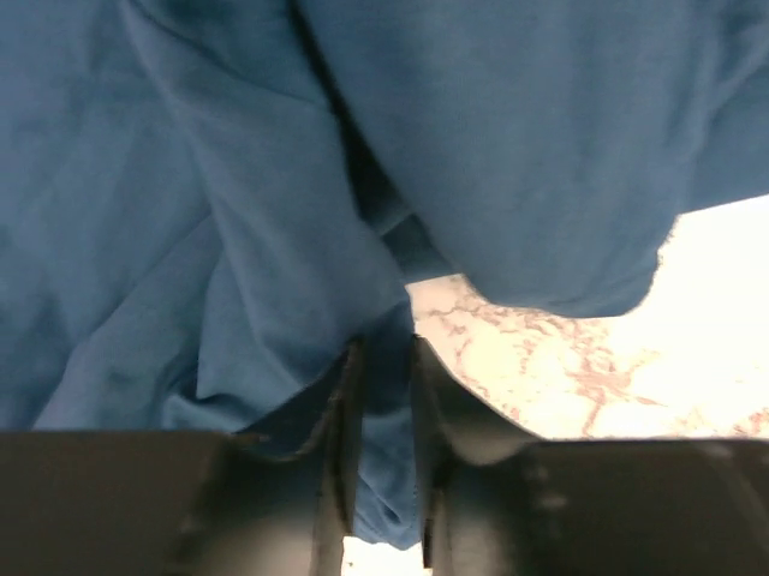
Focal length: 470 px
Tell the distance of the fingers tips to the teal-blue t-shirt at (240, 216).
The teal-blue t-shirt at (240, 216) is 5.9 cm away.
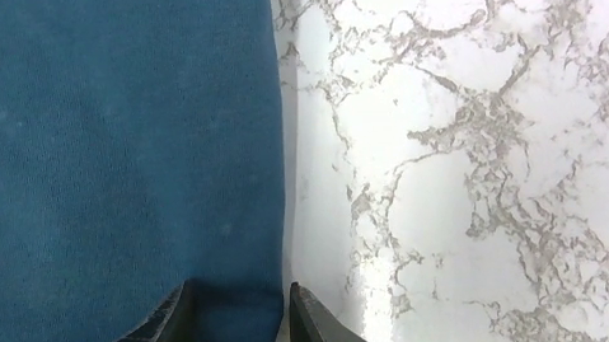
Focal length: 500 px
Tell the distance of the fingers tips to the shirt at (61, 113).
The shirt at (61, 113) is 8.1 cm away.
